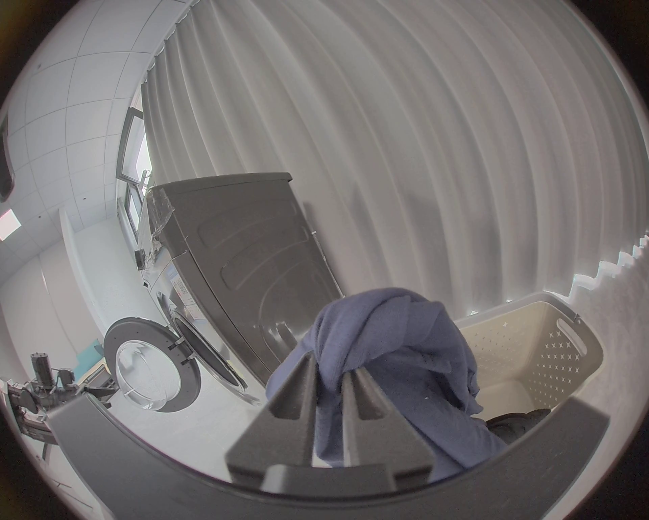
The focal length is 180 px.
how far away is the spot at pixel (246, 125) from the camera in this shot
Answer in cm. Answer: It's about 63.7 cm away.
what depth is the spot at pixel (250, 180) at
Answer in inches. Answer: 14.8 in from the camera.
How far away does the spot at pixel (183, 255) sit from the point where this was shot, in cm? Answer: About 22.5 cm from the camera.
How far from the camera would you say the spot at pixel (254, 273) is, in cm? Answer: 33.3 cm.
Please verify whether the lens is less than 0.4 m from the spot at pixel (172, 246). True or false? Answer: True
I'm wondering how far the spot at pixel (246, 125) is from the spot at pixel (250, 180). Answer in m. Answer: I get 0.530 m.
